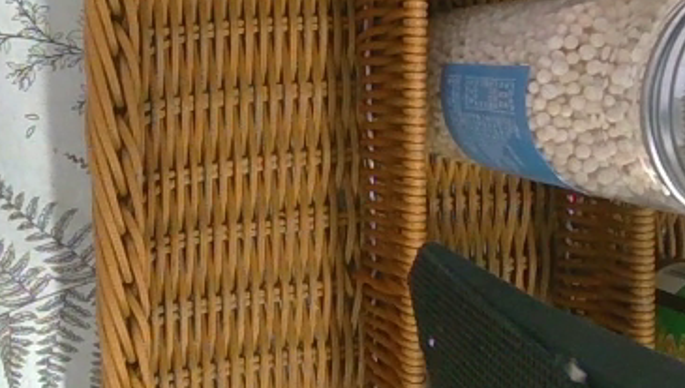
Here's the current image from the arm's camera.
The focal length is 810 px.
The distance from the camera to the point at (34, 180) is 286 mm.
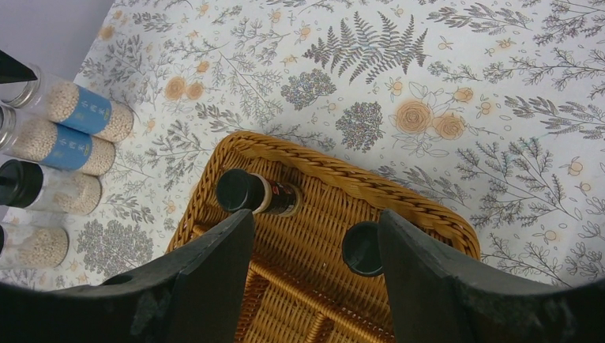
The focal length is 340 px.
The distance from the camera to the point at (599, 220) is 292 mm.
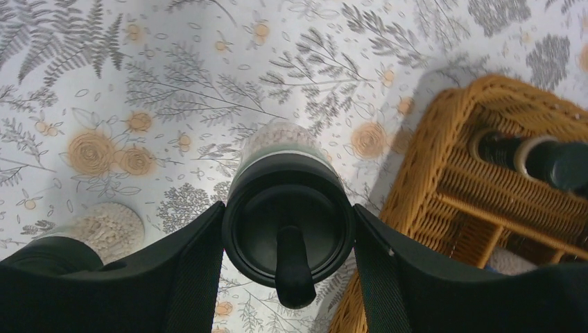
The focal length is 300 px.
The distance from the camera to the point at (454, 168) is 338 mm.
